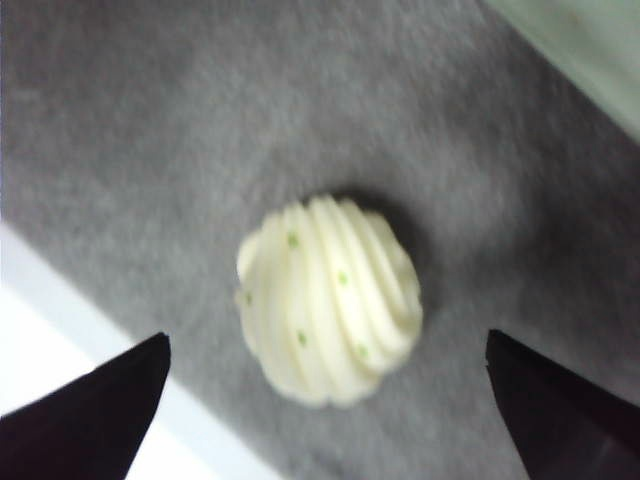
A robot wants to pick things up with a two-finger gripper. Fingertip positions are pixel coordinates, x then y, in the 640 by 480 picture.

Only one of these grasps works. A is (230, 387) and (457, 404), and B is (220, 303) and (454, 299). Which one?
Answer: B

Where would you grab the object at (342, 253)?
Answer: [[218, 222], [441, 355]]

